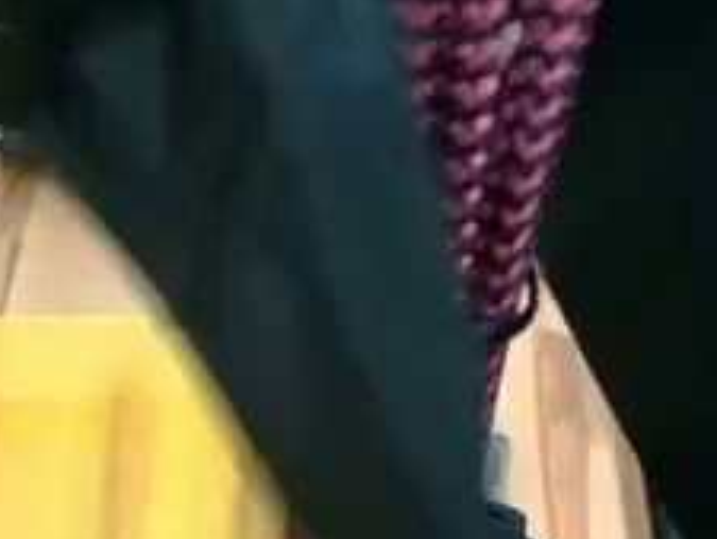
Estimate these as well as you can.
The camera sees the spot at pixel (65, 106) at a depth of 10.0 cm.
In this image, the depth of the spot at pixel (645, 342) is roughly 9.4 cm.
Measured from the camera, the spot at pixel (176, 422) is 55.9 cm away.
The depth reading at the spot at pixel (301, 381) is 7.1 cm.
